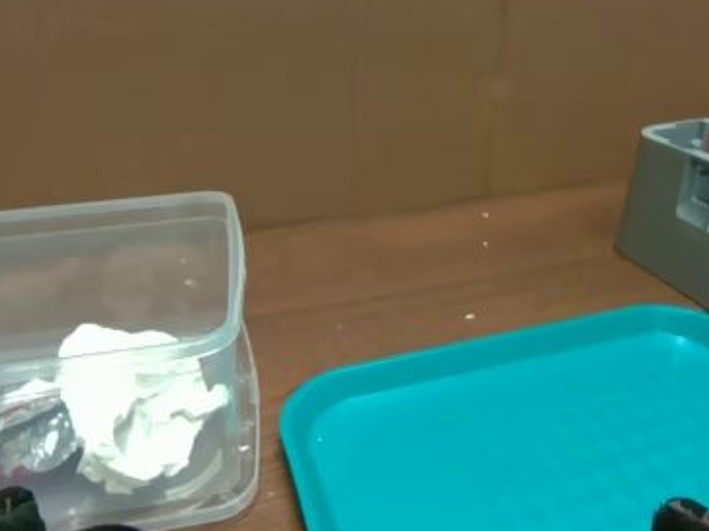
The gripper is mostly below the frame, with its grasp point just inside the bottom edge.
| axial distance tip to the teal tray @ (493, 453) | 19.7cm |
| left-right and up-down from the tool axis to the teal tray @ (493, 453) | 7.7cm right, 15.2cm down |
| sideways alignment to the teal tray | 7.7cm right |
